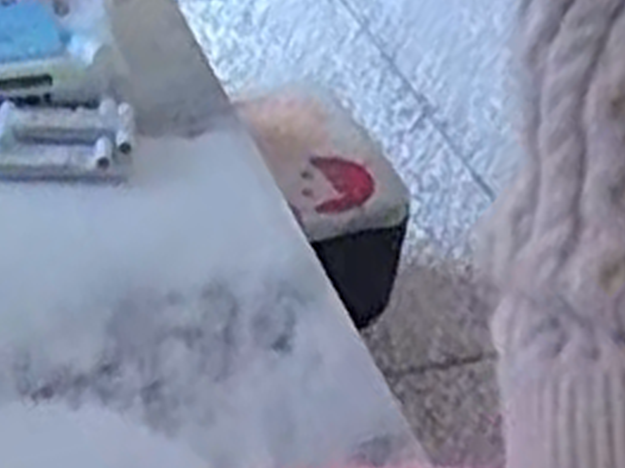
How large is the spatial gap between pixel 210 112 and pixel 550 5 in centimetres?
54.4

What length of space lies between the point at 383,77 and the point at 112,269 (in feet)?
4.066

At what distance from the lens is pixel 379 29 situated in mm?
2113

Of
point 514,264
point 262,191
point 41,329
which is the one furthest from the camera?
point 262,191

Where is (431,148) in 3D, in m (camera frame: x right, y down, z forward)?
(0.154, -0.112, 1.894)

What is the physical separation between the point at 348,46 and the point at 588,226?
1.698 metres

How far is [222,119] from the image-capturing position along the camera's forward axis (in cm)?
95.0

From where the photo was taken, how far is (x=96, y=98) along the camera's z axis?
936 mm

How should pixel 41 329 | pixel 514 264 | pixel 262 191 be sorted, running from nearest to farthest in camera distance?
pixel 514 264 → pixel 41 329 → pixel 262 191

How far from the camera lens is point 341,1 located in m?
2.162

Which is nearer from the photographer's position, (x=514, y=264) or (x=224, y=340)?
(x=514, y=264)

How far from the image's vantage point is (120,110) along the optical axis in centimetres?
91.7

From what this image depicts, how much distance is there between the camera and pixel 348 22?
2122mm

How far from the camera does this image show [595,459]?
39.4 centimetres

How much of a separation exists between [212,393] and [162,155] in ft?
0.687

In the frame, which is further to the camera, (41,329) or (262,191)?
(262,191)

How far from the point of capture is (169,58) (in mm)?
984

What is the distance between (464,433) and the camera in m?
1.480

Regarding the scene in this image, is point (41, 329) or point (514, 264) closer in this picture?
point (514, 264)

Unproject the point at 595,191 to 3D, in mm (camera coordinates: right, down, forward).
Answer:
(77, -11, 403)

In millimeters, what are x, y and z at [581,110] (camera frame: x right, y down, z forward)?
(74, -34, 405)

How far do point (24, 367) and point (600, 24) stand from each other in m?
0.443

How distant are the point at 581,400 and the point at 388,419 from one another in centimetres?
36.6
